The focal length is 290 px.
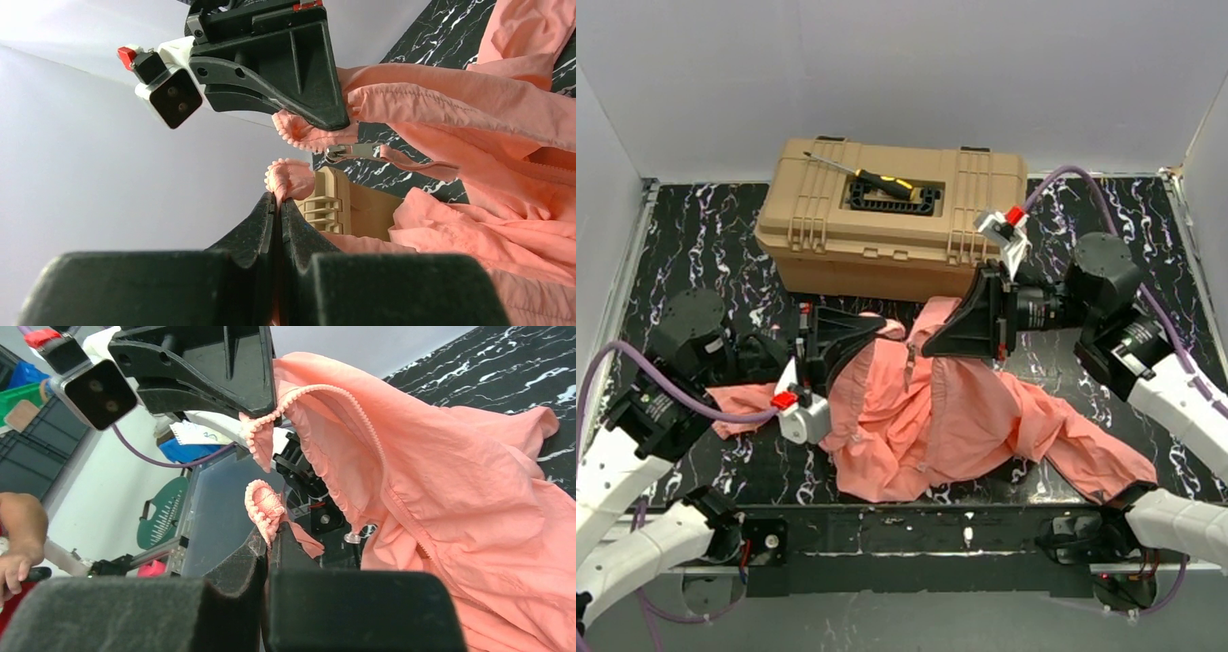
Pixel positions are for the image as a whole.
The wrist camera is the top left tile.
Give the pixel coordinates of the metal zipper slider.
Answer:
(347, 152)

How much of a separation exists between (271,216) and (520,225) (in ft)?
1.22

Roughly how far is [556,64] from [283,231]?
1.580 feet

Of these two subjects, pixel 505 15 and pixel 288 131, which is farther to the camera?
pixel 505 15

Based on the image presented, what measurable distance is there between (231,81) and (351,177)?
59.3 cm

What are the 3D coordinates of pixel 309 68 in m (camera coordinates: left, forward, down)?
(-0.017, 0.190, -0.063)

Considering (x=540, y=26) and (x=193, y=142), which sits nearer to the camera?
(x=540, y=26)

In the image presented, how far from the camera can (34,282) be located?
0.57 metres

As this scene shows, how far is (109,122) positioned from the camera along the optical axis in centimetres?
79.9

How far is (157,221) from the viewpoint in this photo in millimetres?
727

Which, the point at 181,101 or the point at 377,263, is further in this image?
the point at 181,101

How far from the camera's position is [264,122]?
3.347ft

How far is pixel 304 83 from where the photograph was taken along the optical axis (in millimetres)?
184

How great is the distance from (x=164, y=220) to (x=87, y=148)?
0.879 ft

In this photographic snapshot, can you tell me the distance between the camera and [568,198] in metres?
0.30

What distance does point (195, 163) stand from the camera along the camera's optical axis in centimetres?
85.1

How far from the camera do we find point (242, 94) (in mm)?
216

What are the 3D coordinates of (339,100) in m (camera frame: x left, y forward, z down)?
(-0.033, 0.169, -0.037)
